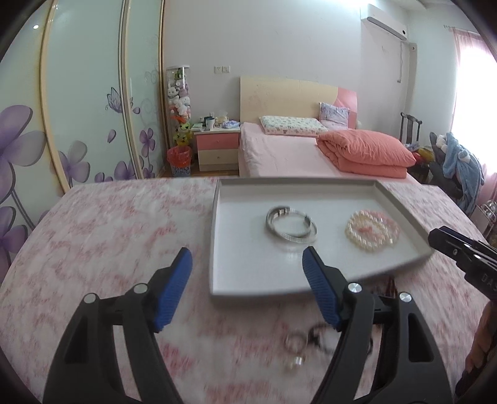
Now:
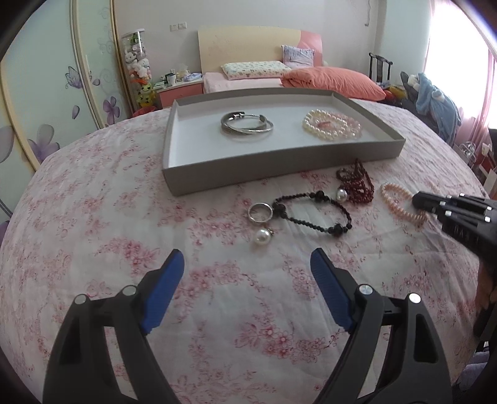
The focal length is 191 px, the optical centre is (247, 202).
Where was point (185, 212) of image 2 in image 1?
[226, 328]
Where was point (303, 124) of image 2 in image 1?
[345, 230]
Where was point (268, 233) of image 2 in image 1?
[300, 360]
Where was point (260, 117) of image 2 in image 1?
[305, 217]
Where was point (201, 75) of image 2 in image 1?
[239, 123]
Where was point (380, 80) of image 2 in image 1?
[409, 141]
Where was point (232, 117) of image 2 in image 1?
[277, 212]
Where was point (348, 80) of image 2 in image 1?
[382, 146]
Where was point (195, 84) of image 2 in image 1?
[232, 132]
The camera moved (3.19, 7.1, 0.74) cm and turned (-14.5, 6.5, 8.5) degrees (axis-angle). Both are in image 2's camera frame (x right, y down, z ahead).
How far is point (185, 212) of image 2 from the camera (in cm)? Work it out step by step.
Match in image 1: (226, 328)
Lens distortion: too large to triangulate
Depth ≈ 16.5 cm
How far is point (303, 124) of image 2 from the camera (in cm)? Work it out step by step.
Match in image 1: (345, 230)
Lens distortion: too large to triangulate
Depth ≈ 26.3 cm
